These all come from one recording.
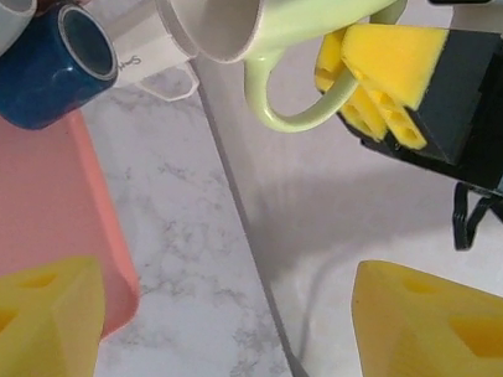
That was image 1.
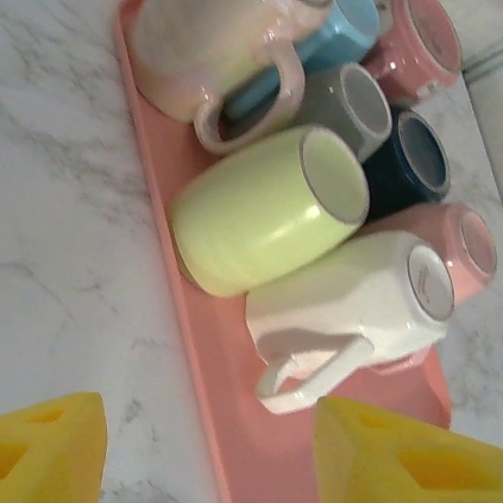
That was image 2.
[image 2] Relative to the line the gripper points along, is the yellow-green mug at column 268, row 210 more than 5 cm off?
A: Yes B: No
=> B
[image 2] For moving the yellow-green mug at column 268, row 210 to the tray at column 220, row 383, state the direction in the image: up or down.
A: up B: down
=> B
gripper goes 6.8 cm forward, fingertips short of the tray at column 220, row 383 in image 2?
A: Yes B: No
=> A
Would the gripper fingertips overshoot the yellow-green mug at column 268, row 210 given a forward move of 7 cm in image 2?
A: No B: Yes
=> A
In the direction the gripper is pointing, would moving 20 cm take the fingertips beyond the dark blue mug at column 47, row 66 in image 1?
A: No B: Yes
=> A
